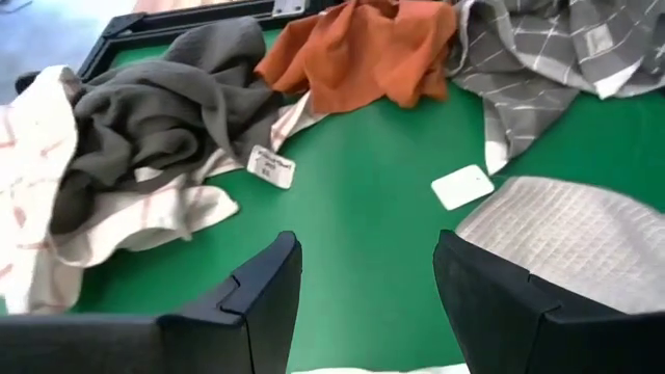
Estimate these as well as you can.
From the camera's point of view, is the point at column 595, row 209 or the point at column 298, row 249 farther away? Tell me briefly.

The farther one is the point at column 595, row 209.

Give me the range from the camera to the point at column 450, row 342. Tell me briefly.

Maybe 25.5 cm.

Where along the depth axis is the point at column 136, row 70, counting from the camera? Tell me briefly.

The depth is 33.1 cm.

